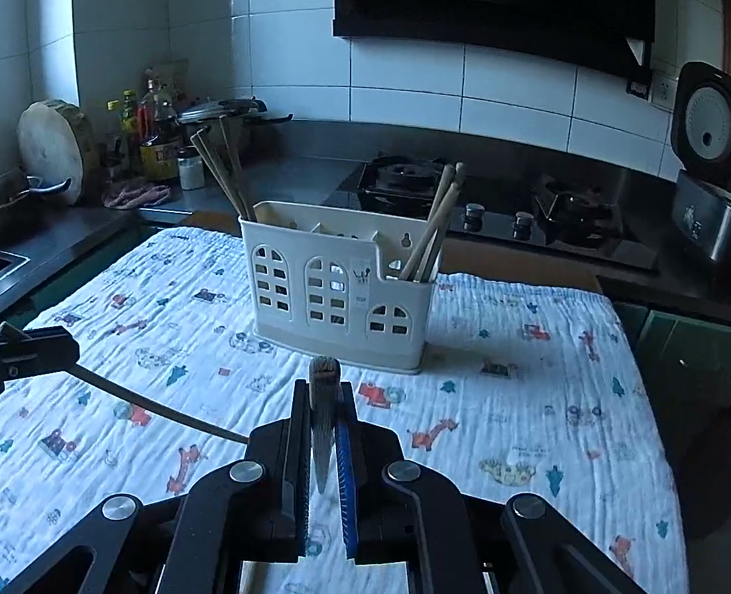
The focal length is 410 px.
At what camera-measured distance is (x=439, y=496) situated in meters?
0.072

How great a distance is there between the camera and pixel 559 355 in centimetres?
44.8

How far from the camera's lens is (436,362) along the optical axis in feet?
1.406

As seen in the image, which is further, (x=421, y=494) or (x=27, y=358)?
(x=27, y=358)

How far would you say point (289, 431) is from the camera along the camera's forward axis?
9.4 cm

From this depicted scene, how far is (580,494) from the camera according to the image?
0.939 ft

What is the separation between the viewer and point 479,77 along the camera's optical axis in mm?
991

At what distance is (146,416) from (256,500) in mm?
326

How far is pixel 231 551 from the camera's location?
5.9 cm

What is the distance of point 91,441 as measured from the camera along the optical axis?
296mm

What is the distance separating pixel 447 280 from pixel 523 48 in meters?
0.752

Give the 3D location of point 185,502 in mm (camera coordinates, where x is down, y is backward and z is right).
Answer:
(40, -66, -33)

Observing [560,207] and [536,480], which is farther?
[560,207]

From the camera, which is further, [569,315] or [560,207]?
[560,207]

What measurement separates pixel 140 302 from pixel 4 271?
1.356 feet

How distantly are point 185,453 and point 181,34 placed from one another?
1363mm

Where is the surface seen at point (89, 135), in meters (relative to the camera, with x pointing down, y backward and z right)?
(-0.384, -0.745, -0.636)
